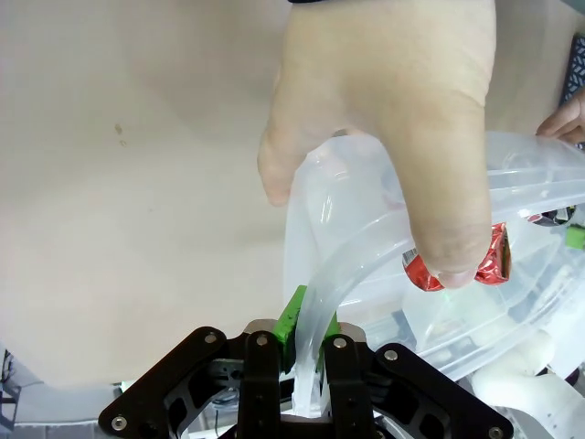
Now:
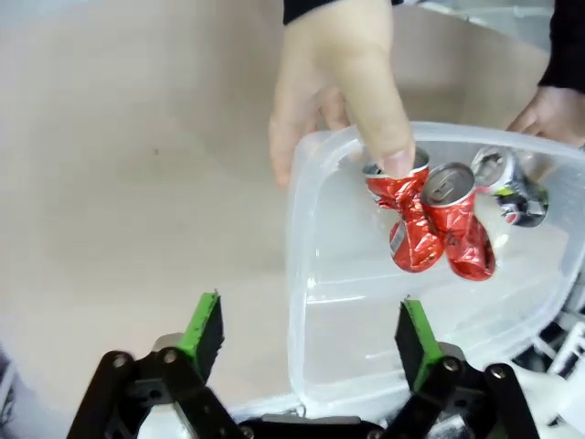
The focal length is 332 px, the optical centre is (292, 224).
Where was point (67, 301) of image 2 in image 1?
[46, 291]
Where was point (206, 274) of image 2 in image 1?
[188, 252]
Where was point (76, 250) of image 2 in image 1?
[45, 243]
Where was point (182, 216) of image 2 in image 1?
[155, 196]
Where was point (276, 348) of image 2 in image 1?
[267, 312]
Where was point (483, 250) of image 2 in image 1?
[501, 259]
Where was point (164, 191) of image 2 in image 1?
[131, 172]
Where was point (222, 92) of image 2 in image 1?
[192, 50]
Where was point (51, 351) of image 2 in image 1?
[40, 337]
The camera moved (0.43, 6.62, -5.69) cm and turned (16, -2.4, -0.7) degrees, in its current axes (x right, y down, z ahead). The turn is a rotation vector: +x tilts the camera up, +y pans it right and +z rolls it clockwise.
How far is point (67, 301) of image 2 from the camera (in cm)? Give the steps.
Match in image 1: (46, 291)
Lens distortion: too large to triangulate
Depth ≈ 35.7 cm
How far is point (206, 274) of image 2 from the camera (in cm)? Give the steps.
Match in image 1: (188, 252)
Lens distortion: small
With the camera's turn undone = (188, 252) rotated by (-16, 2.4, 0.7) degrees = (196, 348)
Parallax in y = 348 − 274 = 74 px
Pixels from centre = 348 − 224 = 124 px
Depth = (focal length × move down − pixels from centre × move ahead) ÷ parallax = (332 × 6.62 − 124 × (-5.69)) ÷ 74 = (2197.84 − (-705.56)) ÷ 74 = 2903.4 ÷ 74 = 39.2 cm
